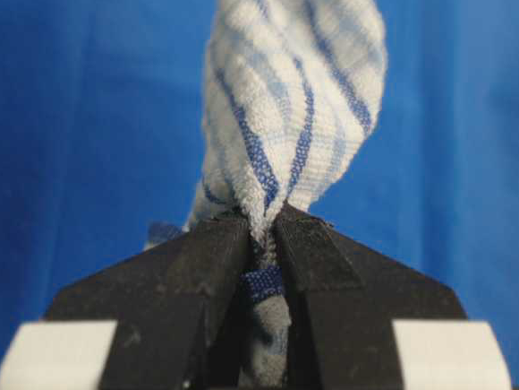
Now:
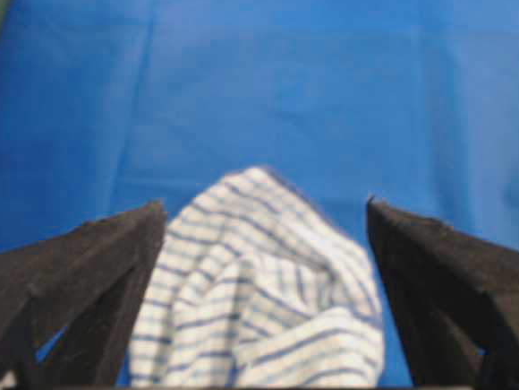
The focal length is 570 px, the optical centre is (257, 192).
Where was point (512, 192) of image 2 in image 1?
[503, 112]
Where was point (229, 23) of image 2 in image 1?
out of view
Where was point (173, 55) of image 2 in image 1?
out of view
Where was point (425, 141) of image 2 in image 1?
[419, 52]
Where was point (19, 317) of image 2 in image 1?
on the gripper
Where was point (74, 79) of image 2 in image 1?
out of view
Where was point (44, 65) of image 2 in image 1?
out of view
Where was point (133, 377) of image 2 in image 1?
hidden
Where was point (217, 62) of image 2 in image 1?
out of view
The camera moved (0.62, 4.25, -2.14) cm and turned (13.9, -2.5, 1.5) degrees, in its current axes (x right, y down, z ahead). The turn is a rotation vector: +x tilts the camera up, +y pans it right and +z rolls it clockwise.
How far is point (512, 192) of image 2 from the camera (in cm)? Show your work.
Match in image 1: (503, 112)
Lens distortion: small
Corrected for the turn = (503, 112) rotated by (-13.9, 2.5, -1.5) degrees = (531, 244)
Parallax in y = 244 - 192 = 52 px
Pixels from centre = 244 - 192 = 52 px
Depth = (focal length * move down - pixels from centre * move ahead) / parallax = (570 * 4.25 - 52 * (-2.14)) / 52 = (2422.5 - (-111.28)) / 52 = 2533.78 / 52 = 48.7 cm
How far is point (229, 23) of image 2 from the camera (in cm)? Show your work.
Match in image 1: out of view, so can't triangulate
Depth by eye ≈ 61.1 cm
